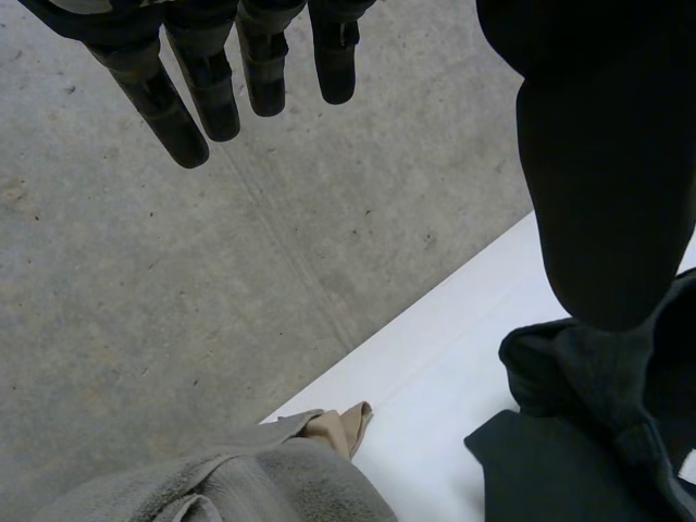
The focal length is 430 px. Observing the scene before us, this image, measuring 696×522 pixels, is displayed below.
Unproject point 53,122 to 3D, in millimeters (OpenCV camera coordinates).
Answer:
(-349, -168, 500)

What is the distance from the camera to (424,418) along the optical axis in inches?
16.23

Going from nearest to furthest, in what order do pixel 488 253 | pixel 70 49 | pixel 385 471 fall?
pixel 385 471
pixel 70 49
pixel 488 253

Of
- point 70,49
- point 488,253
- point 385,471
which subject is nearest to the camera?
point 385,471

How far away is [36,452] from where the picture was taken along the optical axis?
496 mm

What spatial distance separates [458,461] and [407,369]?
172mm

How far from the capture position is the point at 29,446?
493mm

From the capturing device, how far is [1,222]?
1.573ft

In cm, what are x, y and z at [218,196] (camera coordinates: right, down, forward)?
(-17.8, -9.3, 58.0)

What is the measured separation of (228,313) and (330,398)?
0.588 ft

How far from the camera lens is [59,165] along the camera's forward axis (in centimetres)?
50.3

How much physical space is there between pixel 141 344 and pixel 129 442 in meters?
0.125

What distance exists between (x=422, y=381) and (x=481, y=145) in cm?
47.8

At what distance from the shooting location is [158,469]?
333 millimetres

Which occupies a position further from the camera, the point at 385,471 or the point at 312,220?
the point at 312,220

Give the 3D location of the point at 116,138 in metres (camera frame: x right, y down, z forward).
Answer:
(-0.289, -0.157, 0.528)

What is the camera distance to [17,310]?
487 millimetres

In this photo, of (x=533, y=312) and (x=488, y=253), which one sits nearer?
(x=533, y=312)

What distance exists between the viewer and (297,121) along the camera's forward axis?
2.050ft

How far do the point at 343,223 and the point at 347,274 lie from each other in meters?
0.079

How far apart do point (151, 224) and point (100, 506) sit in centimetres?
33.4

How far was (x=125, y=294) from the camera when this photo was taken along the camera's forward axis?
1.751 ft
